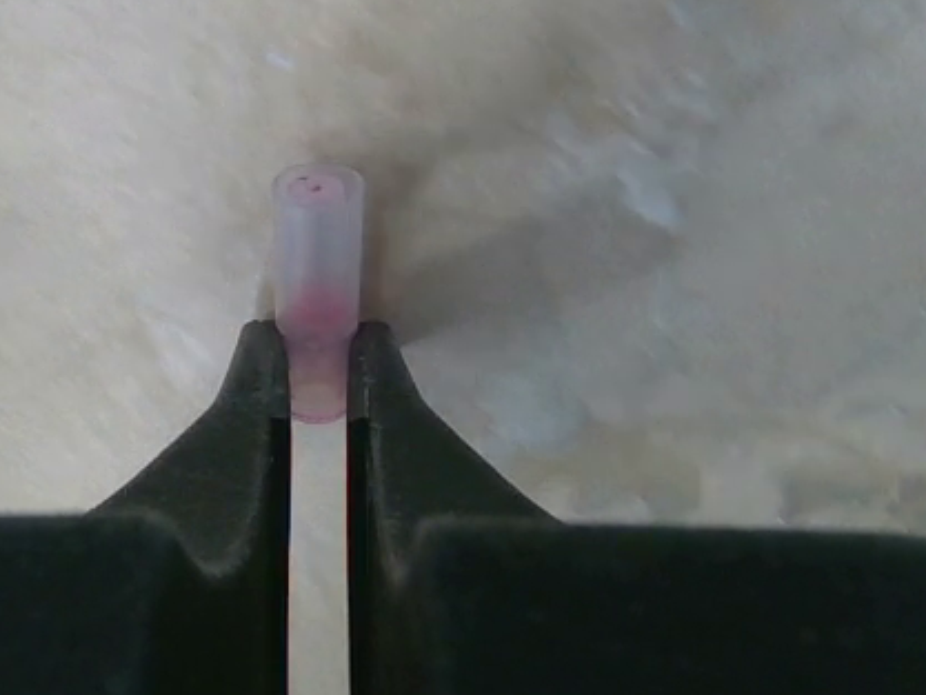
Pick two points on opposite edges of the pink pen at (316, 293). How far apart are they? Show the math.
True span ≈ 1.3 cm
Opposite edges: (273, 292), (360, 295)
Apparent span = sqrt((360 - 273)^2 + (295 - 292)^2) = 87 px
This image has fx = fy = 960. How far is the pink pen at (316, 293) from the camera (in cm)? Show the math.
Distance from the camera = focal length * true span / apparent span = 960 * 1.3 / 87 = 14.3 cm
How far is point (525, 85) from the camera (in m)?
0.133
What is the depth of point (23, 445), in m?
0.171
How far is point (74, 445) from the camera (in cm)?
17.0
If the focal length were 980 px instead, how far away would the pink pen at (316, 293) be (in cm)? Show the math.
Distance from the camera = focal length * true span / apparent span = 980 * 1.3 / 87 = 14.6 cm
